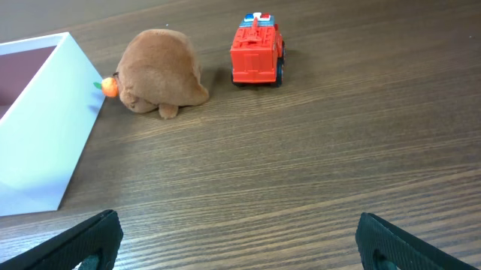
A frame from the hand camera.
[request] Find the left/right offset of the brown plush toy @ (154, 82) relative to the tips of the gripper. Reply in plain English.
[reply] The lateral offset of the brown plush toy @ (154, 82) from the gripper fingertips is 0.094 m to the left.
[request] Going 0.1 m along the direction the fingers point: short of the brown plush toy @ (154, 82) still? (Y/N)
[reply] Y
